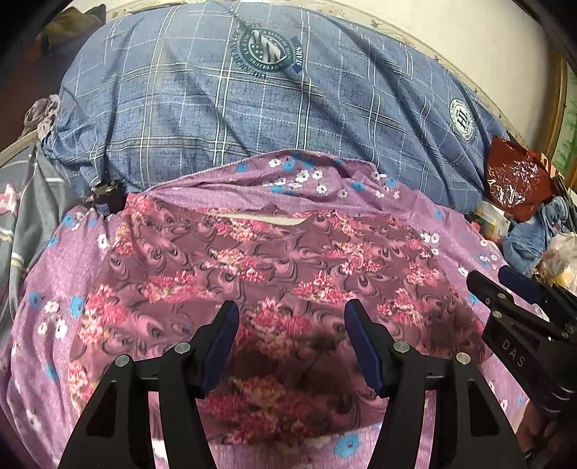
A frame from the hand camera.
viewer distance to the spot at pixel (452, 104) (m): 0.398
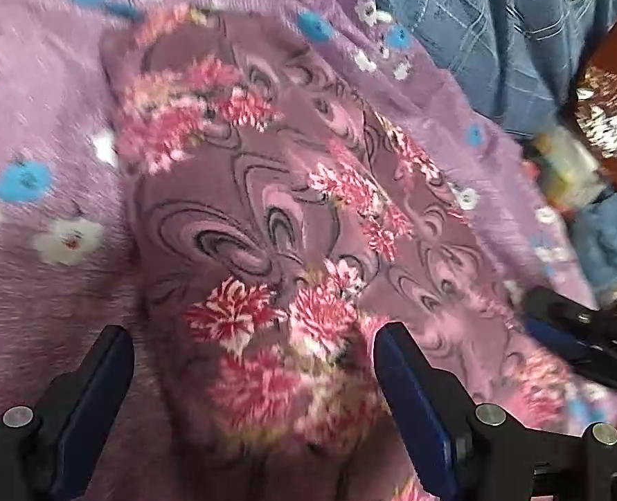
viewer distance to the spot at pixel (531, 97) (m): 0.480
